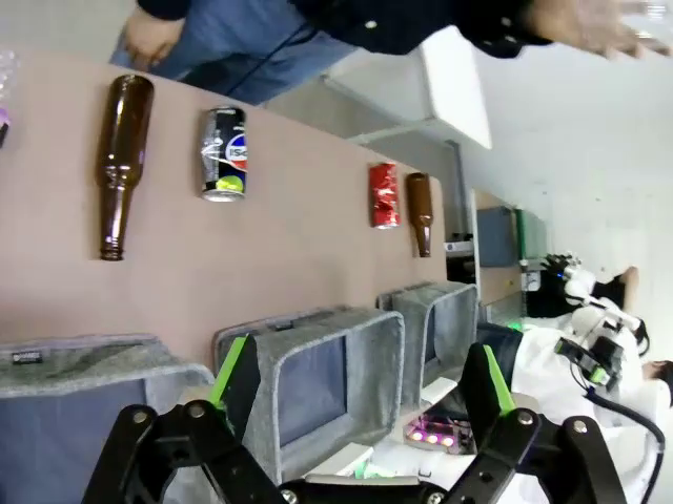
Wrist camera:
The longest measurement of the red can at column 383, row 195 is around 0.12 meters.
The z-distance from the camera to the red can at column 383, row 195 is 0.72 meters.
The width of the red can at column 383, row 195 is 0.06 meters.
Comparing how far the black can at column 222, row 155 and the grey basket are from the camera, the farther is the grey basket.
